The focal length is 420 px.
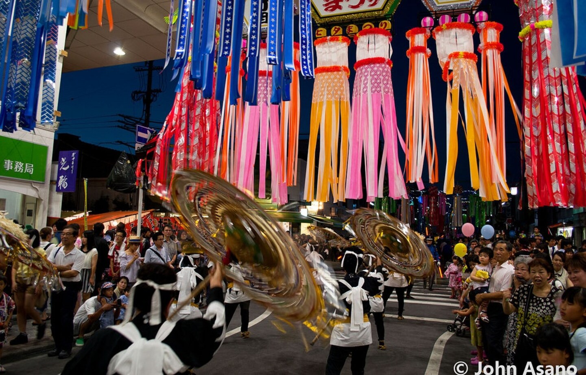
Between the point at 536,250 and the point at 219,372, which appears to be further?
the point at 536,250

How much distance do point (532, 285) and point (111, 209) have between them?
24202 mm

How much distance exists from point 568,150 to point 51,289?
6.57 m

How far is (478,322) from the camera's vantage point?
5121mm

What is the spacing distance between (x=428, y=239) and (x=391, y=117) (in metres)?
10.9

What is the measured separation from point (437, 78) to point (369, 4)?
1452 centimetres

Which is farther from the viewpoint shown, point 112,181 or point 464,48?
point 112,181

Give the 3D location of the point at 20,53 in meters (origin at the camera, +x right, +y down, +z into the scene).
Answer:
(-3.08, -1.52, 4.77)

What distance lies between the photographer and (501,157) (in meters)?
6.11

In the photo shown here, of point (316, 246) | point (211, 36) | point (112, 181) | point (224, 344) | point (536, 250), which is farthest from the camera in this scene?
point (316, 246)

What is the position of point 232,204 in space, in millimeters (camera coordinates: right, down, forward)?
(-298, 86, 2084)

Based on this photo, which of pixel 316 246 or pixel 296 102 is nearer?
pixel 296 102

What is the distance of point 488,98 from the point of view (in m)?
7.03

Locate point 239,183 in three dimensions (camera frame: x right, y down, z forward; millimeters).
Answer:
(-843, -64, 6598)

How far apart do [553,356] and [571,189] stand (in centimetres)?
348

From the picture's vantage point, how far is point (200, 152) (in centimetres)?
660

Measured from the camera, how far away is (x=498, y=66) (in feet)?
21.3

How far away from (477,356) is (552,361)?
348cm

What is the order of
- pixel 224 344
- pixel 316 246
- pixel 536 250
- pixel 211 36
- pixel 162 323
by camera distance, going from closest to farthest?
pixel 162 323 < pixel 211 36 < pixel 224 344 < pixel 536 250 < pixel 316 246

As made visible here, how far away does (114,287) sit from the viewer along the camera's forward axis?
240 inches

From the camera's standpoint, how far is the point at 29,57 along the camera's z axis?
4.77 meters

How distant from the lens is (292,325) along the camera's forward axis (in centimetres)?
194

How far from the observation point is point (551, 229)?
23.2 metres
